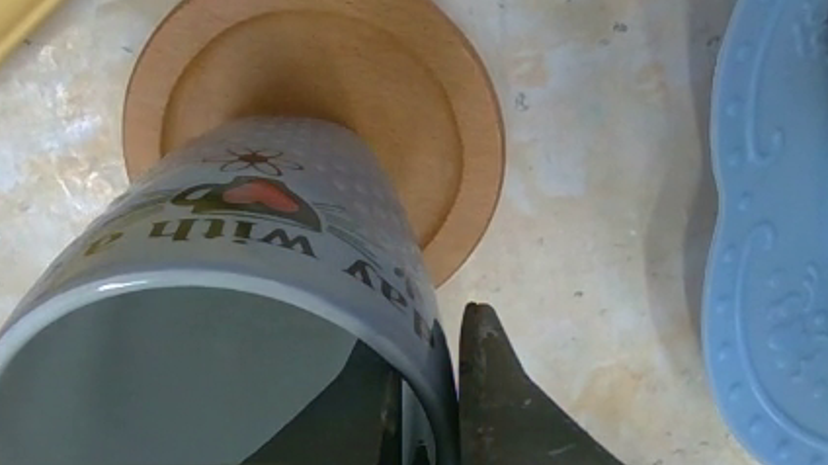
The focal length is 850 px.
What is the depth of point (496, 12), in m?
0.194
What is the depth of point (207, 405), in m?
0.156
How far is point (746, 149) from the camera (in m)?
0.190
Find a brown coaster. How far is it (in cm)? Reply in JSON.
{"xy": [305, 38], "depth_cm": 19.2}
